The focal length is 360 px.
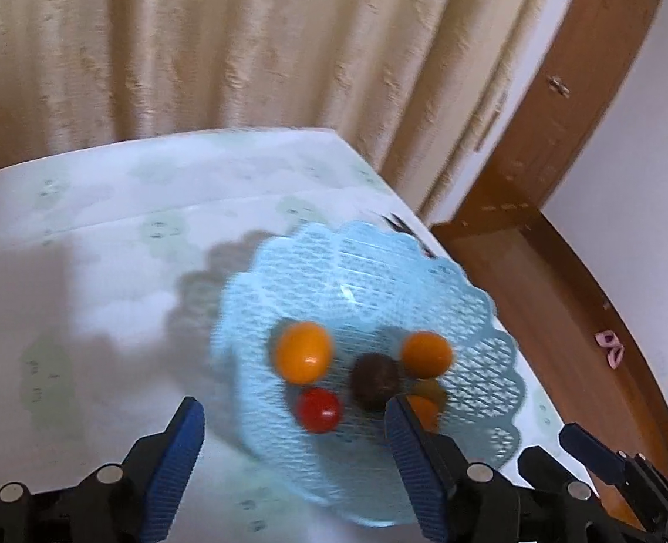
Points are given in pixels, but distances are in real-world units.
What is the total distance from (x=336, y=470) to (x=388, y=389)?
0.06 meters

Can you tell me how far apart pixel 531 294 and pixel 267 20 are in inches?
69.51

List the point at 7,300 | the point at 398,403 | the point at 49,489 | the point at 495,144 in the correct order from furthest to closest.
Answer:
the point at 495,144 → the point at 7,300 → the point at 49,489 → the point at 398,403

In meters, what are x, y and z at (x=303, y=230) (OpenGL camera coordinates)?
(-0.021, 0.029, -0.256)

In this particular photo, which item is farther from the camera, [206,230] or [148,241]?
[206,230]

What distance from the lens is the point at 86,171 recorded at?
304 millimetres

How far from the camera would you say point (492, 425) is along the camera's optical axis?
0.718 ft

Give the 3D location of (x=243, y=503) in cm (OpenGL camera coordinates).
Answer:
(-5.0, -13.4, -17.3)

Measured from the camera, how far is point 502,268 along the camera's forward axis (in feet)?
5.84

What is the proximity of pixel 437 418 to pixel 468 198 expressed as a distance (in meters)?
1.47

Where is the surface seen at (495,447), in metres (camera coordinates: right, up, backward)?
(0.110, -0.111, -0.200)

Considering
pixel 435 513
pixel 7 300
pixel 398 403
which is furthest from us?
pixel 7 300

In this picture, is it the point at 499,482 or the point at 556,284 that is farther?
the point at 556,284

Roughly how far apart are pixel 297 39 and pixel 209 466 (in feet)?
2.33

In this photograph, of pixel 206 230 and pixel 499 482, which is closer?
pixel 499 482

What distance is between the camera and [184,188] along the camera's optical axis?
1.090 feet

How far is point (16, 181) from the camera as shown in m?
0.26

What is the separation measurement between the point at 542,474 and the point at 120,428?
0.24m

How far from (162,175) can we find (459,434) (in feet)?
1.18

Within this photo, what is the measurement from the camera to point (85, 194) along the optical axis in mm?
290

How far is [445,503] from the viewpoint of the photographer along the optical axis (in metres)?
0.07

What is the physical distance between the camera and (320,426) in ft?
0.67

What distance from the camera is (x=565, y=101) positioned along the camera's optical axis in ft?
4.17
